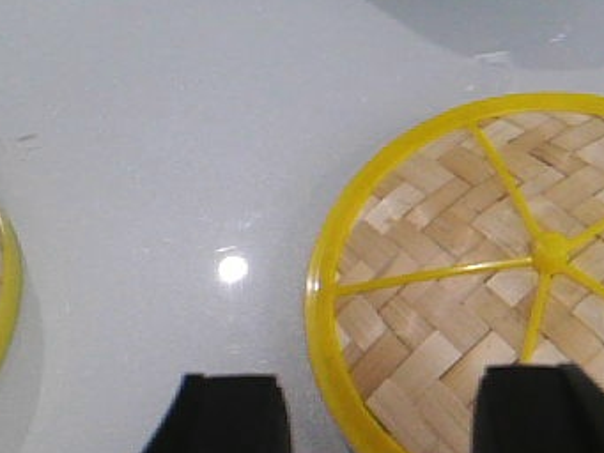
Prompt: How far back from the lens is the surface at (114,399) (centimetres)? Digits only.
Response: 41.3

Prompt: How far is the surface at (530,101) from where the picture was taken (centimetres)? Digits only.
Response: 43.4

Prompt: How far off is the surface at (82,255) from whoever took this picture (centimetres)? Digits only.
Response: 45.8

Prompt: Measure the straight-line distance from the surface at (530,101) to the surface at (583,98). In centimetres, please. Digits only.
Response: 2.6

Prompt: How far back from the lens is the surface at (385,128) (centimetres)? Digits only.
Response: 46.8

